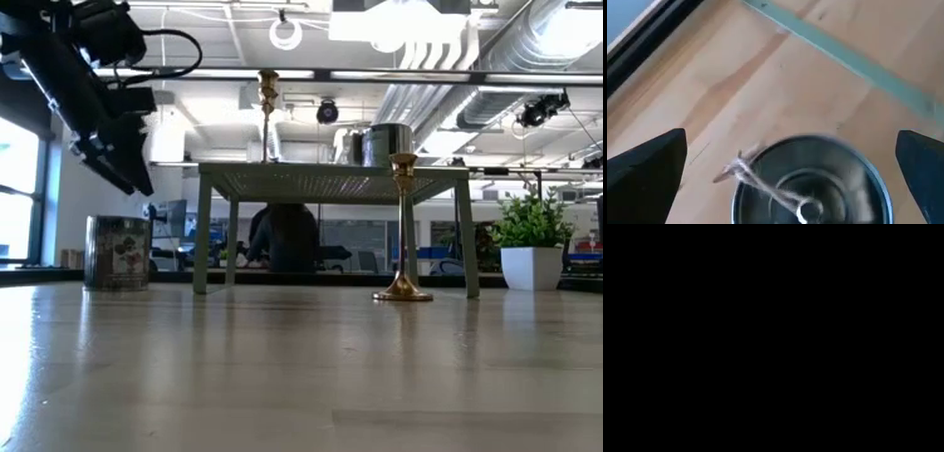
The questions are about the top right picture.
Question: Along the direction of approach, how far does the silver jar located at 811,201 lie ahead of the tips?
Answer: 1.6 centimeters

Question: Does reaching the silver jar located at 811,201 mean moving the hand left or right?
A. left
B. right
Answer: B

